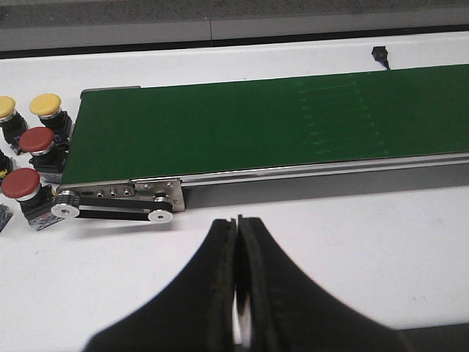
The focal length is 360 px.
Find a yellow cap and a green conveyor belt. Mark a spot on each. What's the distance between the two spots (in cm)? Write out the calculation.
Yellow cap: at (45, 104), depth ~ 45.6 cm
Green conveyor belt: at (198, 128), depth ~ 43.4 cm
Gap in the image plane ~ 19.7 cm
Depth gap = 45.6 - 43.4 = 2.2 cm
Straight-line distance = sqrt(gap in the image plane**2 + depth gap**2) = sqrt(19.7**2 + 2.2**2) = 19.8 cm
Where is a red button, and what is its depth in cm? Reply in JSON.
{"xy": [20, 182], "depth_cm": 38.1}
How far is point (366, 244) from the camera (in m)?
0.41
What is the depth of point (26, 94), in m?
0.58
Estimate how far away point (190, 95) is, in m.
0.47
